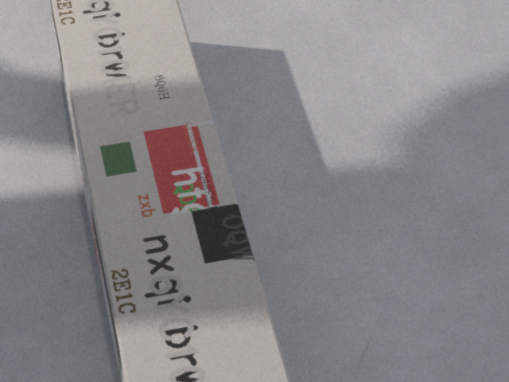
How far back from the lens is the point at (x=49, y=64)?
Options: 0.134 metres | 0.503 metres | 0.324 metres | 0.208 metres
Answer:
0.503 metres
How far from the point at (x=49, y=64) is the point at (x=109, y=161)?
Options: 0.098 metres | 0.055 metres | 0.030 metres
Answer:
0.098 metres
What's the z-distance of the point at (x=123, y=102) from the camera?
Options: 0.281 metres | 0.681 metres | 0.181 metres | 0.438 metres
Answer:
0.438 metres
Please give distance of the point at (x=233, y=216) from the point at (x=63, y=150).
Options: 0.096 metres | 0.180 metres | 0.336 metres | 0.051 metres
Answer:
0.096 metres
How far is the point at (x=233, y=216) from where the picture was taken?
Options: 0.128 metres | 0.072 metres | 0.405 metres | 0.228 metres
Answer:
0.405 metres
